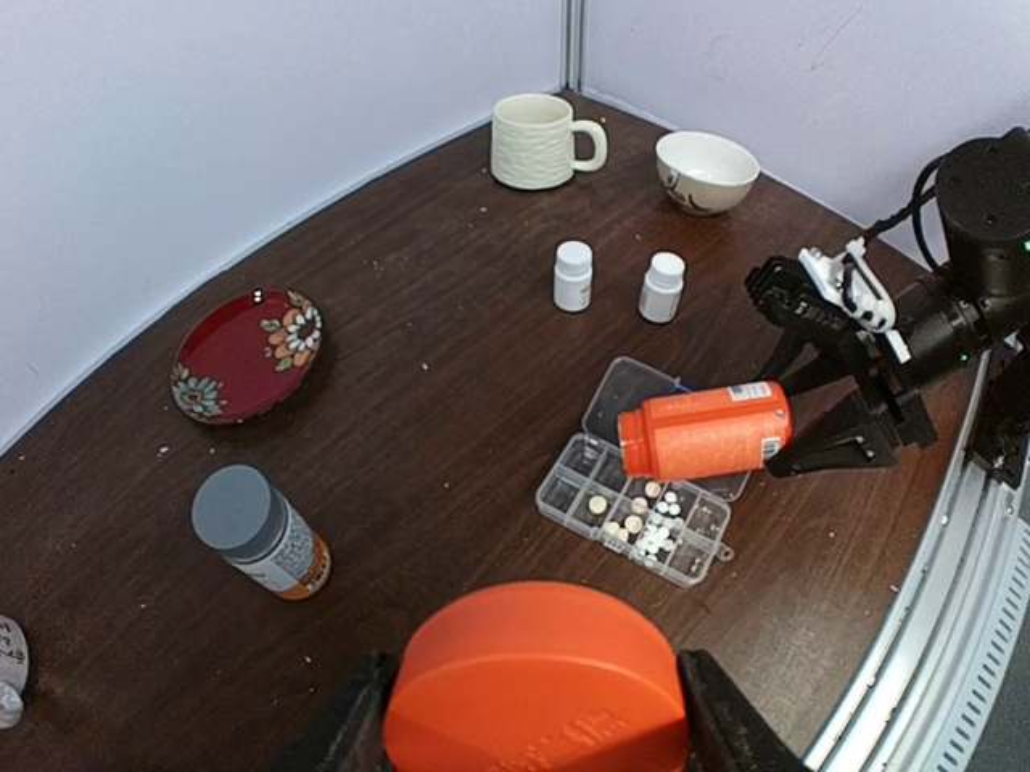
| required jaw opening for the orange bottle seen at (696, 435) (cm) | 5.0 |
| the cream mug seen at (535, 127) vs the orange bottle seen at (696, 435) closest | orange bottle |
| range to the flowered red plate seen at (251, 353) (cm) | 45.7 |
